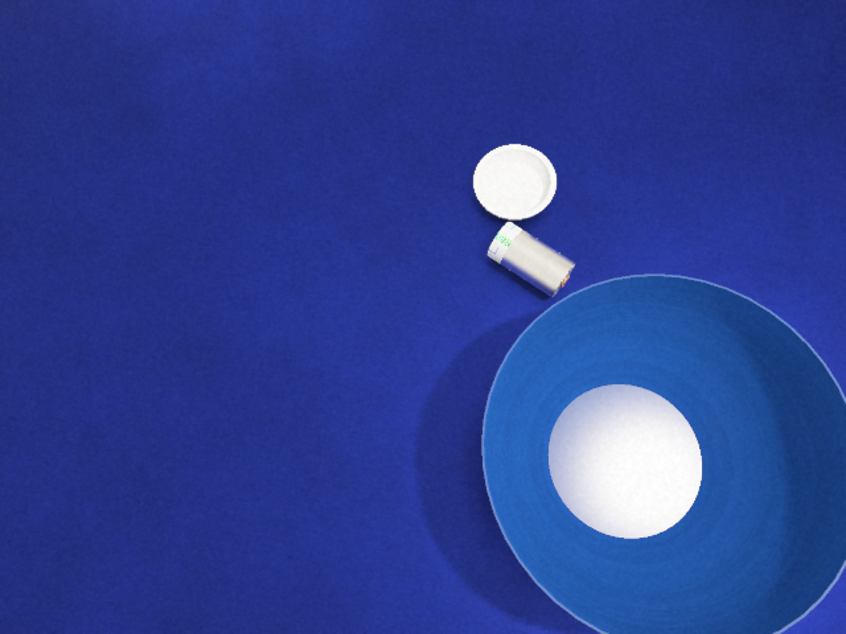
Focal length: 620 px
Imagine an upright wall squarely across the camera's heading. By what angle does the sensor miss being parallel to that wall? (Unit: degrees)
74
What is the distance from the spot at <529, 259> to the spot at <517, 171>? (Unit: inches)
3
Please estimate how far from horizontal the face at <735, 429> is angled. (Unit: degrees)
50
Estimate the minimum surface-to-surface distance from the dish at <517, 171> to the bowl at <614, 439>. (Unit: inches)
4
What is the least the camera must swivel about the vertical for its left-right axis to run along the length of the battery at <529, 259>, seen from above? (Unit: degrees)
36
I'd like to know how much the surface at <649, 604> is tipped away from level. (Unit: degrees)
61
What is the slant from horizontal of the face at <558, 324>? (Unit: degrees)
75
